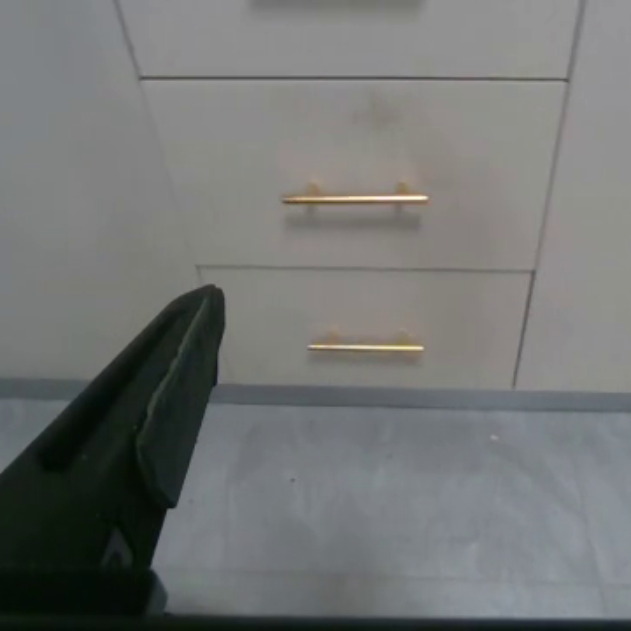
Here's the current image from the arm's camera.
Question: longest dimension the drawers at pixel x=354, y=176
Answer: ~40.1 cm

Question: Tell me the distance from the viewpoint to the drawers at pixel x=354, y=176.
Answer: ~61.5 cm

